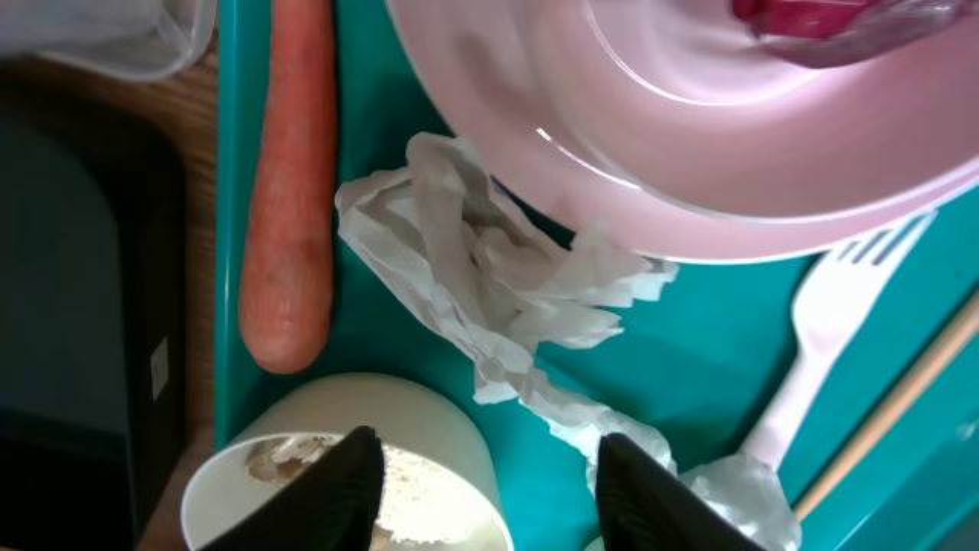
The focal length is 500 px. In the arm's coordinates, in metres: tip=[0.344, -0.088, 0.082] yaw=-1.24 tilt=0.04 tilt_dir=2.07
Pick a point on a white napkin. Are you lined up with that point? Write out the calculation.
White napkin: at (456, 283)
Spot straight below the gripper: (494, 326)
Error right in the picture: about -0.011 m
Error up in the picture: about 0.011 m
Picture right, in the arm's axes = (cos(yaw), sin(yaw)) = (cos(-1.24), sin(-1.24)) = (0.325, -0.946)
Picture up, in the arm's axes = (-sin(yaw), cos(yaw)) = (0.946, 0.325)
Move = error right * picture right + error up * picture up = -0.011 * (0.325, -0.946) + 0.011 * (0.946, 0.325) = (0.007, 0.014) m
New position = tip + move = (0.344, -0.088) + (0.007, 0.014) = (0.351, -0.074) m
Distance to move = sqrt(0.007^2 + 0.014^2) = 0.016 m
Lined up (within 0.02 m)? 0.016 < 0.02, so yes
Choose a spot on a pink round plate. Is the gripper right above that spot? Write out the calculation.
Pink round plate: at (461, 37)
Spot straight below the gripper: (494, 326)
Error right in the picture: about -0.010 m
Error up in the picture: about 0.071 m
Picture right, in the arm's axes = (cos(yaw), sin(yaw)) = (cos(-1.24), sin(-1.24)) = (0.325, -0.946)
Picture up, in the arm's axes = (-sin(yaw), cos(yaw)) = (0.946, 0.325)
Move = error right * picture right + error up * picture up = -0.010 * (0.325, -0.946) + 0.071 * (0.946, 0.325) = (0.064, 0.033) m
New position = tip + move = (0.344, -0.088) + (0.064, 0.033) = (0.408, -0.055) m
Distance to move = sqrt(0.064^2 + 0.033^2) = 0.072 m
Lined up (within 0.02 m)? 0.072 >= 0.02, so no
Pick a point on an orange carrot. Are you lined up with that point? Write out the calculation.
Orange carrot: at (286, 265)
Spot straight below the gripper: (494, 326)
Error right in the picture: about -0.063 m
Error up in the picture: about 0.009 m
Picture right, in the arm's axes = (cos(yaw), sin(yaw)) = (cos(-1.24), sin(-1.24)) = (0.325, -0.946)
Picture up, in the arm's axes = (-sin(yaw), cos(yaw)) = (0.946, 0.325)
Move = error right * picture right + error up * picture up = -0.063 * (0.325, -0.946) + 0.009 * (0.946, 0.325) = (-0.012, 0.063) m
New position = tip + move = (0.344, -0.088) + (-0.012, 0.063) = (0.332, -0.025) m
Distance to move = sqrt((-0.012)^2 + 0.063^2) = 0.064 m
Lined up (within 0.02 m)? 0.064 >= 0.02, so no
